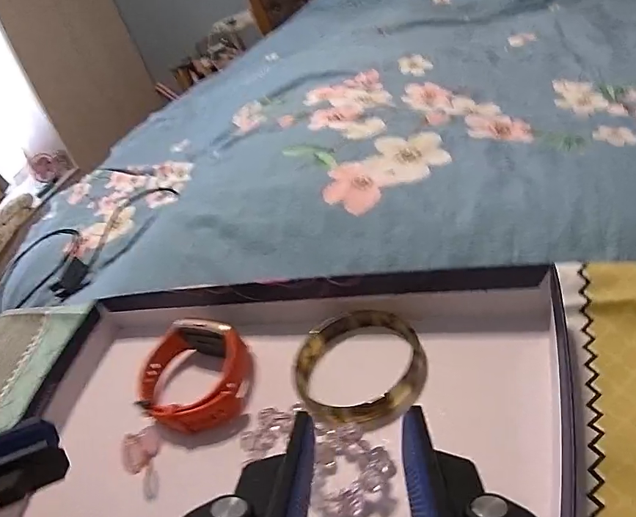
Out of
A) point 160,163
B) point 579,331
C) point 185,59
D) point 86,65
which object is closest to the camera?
point 579,331

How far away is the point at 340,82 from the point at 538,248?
0.51 meters

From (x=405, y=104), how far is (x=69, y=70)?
7.732 ft

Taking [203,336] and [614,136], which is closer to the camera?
[203,336]

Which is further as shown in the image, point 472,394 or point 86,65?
point 86,65

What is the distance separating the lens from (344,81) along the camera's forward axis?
0.73 metres

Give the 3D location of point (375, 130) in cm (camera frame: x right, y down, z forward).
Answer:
(7.0, -16.3, 55.1)

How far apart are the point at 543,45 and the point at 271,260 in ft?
2.46

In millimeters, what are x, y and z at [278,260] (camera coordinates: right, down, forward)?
(-39, 2, 449)

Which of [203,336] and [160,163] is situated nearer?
[203,336]

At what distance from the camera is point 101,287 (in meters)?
0.54

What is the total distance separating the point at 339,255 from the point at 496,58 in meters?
0.61

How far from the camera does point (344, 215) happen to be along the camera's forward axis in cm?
43.7

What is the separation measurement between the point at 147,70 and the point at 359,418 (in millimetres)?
3059

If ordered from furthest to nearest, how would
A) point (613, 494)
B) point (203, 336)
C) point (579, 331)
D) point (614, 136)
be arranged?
point (614, 136) > point (203, 336) > point (579, 331) > point (613, 494)

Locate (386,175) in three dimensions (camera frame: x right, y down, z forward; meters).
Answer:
(0.071, -0.088, 0.467)

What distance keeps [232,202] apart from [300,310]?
31.1cm

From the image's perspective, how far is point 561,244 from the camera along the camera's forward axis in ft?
1.08

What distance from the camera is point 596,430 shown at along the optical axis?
0.14 m

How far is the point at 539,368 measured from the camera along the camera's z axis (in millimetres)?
173

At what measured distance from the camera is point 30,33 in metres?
1.89

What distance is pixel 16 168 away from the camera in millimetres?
2226

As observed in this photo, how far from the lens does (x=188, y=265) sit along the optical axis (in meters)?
0.49
